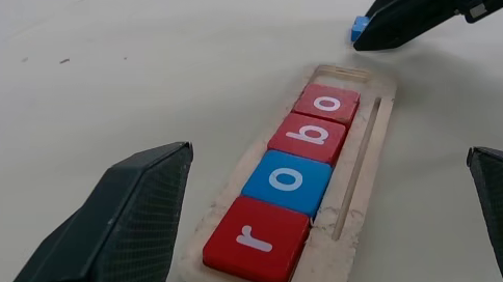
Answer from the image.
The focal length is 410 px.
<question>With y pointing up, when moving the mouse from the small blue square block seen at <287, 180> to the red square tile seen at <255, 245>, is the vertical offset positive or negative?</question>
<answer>negative</answer>
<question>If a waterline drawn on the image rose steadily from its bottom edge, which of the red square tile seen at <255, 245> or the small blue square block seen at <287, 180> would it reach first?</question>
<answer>the red square tile</answer>
